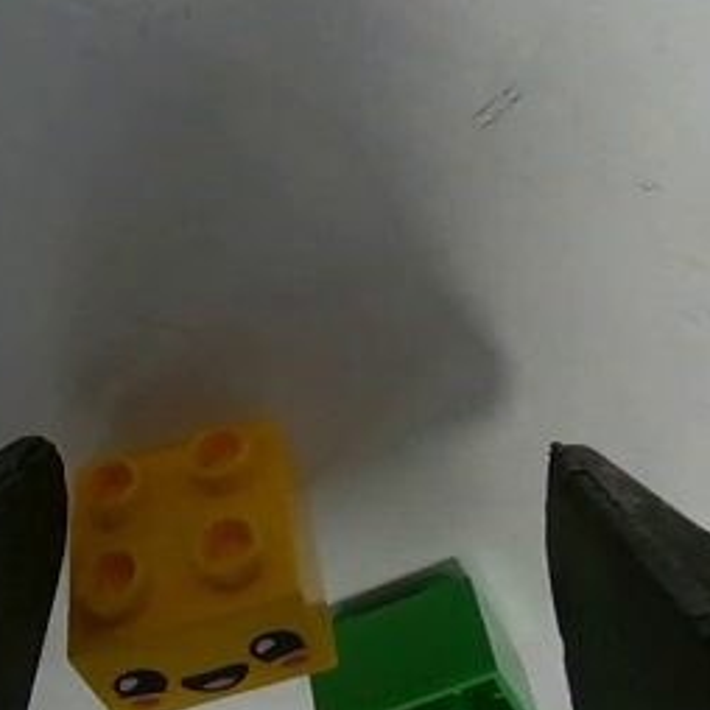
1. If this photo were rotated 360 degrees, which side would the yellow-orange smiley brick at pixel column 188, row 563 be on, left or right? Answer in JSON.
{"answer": "left"}
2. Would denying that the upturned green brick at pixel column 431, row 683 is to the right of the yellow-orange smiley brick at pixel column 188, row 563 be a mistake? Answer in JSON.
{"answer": "yes"}
